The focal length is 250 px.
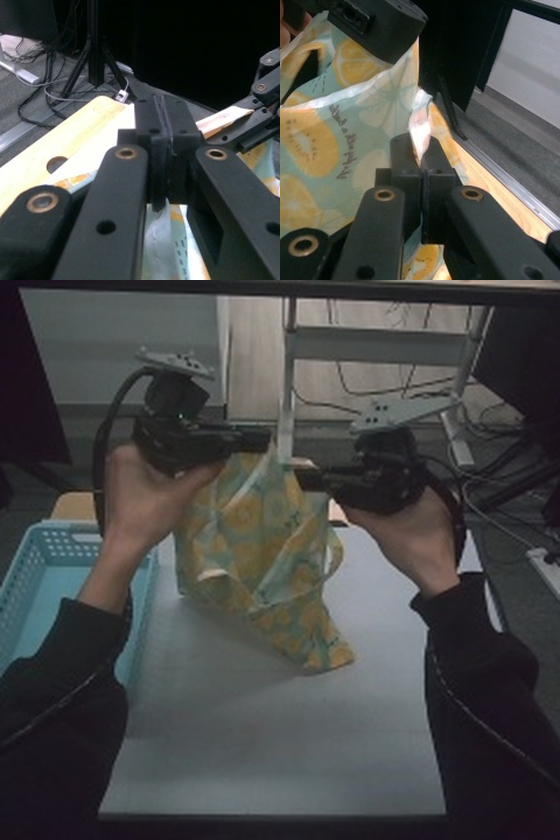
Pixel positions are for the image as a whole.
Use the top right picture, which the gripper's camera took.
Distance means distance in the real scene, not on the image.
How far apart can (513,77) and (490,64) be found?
187 mm

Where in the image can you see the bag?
(287, 145)

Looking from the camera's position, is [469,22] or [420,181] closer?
[420,181]

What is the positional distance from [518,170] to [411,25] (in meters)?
1.467

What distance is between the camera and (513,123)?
175.8 cm

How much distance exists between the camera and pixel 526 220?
497mm

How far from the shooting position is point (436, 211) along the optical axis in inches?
3.19

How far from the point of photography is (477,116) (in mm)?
1777

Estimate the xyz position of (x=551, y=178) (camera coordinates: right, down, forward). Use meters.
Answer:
(0.695, 0.203, 1.447)

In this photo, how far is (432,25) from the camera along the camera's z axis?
4.468ft

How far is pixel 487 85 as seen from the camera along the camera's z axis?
195.8 cm

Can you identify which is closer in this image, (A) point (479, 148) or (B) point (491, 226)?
(B) point (491, 226)

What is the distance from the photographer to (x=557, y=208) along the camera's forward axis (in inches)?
51.39

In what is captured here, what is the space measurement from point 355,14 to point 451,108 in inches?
58.95

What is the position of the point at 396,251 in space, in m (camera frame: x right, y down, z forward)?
(-0.005, 0.022, 0.050)

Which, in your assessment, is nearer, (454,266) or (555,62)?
(454,266)

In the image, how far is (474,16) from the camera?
4.042 ft

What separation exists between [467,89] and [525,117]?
1.876 ft
